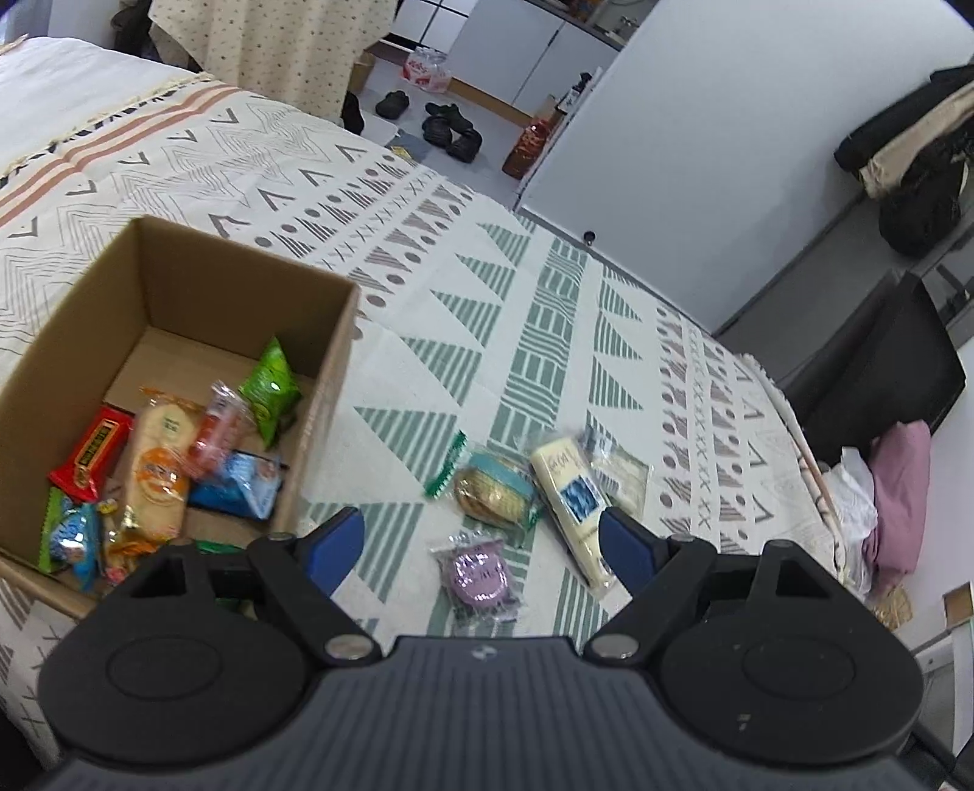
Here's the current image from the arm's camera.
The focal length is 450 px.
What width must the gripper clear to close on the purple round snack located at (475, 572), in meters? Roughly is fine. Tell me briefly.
Approximately 0.04 m.
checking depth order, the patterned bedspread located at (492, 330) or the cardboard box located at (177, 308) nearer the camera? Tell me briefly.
The closer one is the cardboard box.
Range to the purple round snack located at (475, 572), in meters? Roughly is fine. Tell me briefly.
About 0.26 m.
